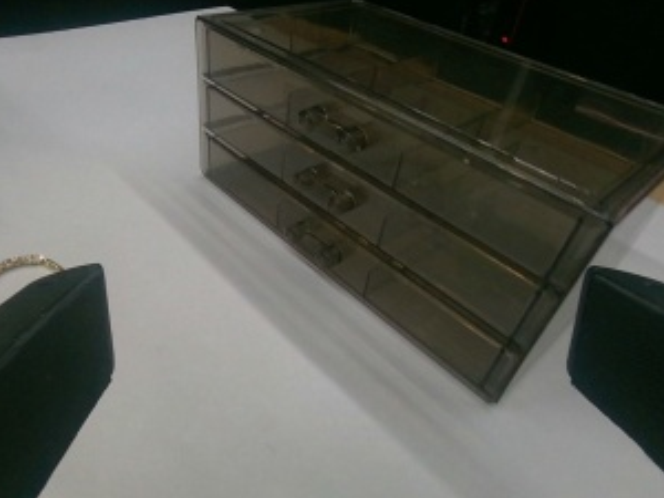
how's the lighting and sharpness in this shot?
It's fairly dim and a bit soft and grainy, with a very dark background.
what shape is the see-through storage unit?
It's a rectangular box shape with flat sides and straight edges.
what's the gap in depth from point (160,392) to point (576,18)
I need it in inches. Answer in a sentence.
Depth difference is 56.7 inches.
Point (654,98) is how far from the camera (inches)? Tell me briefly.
Roughly 61.0 inches.
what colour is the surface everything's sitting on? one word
White
